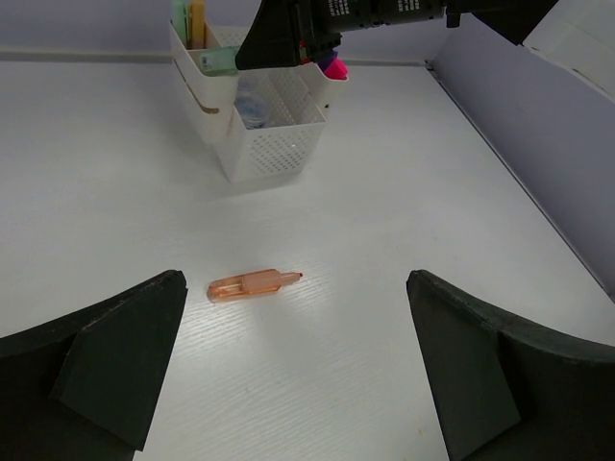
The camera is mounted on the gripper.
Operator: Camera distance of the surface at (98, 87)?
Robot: 513 mm
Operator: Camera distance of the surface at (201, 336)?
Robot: 394 mm
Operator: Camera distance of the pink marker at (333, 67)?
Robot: 496 mm
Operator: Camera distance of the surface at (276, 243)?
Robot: 487 mm
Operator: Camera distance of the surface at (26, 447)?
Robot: 72 mm
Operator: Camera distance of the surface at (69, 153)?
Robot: 447 mm
